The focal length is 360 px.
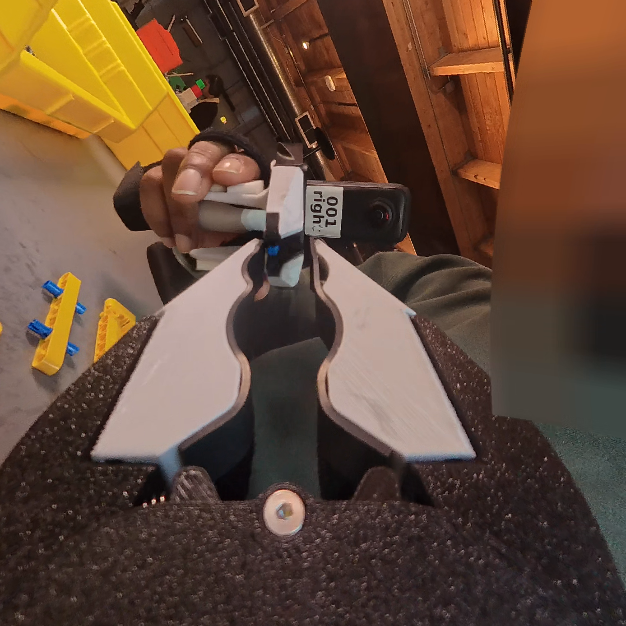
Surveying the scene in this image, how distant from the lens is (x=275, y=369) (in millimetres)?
330

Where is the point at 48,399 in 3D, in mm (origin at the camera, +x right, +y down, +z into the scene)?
(-109, 35, 146)

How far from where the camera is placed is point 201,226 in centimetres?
21.6

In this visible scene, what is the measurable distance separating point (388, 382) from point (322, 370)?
0.048 feet

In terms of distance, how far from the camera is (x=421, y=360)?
0.086 meters

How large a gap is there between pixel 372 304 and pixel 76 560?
7.9 centimetres

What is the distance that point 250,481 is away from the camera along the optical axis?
24.9cm

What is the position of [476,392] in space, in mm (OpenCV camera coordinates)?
(34, 16, 79)

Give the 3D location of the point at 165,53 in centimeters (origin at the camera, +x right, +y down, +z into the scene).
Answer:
(-109.1, -191.1, 247.3)

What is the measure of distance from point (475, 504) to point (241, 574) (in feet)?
0.121

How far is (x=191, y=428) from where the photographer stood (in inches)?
2.69

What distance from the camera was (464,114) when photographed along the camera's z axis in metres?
4.119

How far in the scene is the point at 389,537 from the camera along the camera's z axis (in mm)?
53

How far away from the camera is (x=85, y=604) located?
0.045m

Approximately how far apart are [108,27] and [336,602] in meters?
0.482

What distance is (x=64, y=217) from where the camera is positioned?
0.772 feet

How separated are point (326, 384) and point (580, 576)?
47mm
